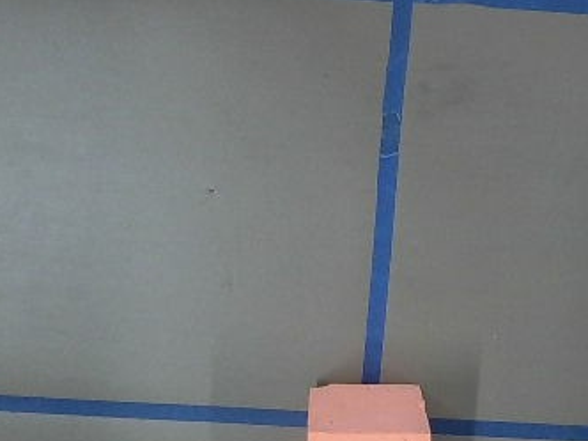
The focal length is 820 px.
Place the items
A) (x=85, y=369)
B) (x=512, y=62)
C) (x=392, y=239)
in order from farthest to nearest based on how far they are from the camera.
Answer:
(x=85, y=369) → (x=392, y=239) → (x=512, y=62)

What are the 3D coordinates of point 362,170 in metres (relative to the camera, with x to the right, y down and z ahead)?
(0.036, -0.026, 0.436)

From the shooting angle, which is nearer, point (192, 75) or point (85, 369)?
point (192, 75)

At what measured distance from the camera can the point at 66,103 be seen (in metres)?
0.44

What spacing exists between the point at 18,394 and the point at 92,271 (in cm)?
8.5

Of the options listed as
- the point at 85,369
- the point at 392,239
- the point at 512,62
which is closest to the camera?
the point at 512,62

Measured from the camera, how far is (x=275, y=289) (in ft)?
1.49

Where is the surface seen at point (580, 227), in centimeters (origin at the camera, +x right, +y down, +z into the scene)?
(15.5, 0.4, 43.6)

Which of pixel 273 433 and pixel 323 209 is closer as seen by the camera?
pixel 323 209

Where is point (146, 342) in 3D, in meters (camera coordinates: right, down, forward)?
(-0.081, 0.067, 0.467)

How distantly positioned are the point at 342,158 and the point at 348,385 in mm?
128

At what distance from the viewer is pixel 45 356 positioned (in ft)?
1.55

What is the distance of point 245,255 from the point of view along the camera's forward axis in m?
0.45

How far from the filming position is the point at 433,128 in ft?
1.40

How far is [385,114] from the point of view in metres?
0.43

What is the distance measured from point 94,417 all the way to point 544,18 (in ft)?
1.08

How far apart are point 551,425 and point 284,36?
265 millimetres

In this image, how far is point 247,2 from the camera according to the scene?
0.42 m

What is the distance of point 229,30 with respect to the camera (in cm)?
42.2

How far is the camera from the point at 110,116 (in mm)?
437

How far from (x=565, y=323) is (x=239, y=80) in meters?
0.22

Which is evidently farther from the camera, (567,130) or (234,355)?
(234,355)

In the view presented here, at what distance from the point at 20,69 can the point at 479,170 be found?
24.3cm
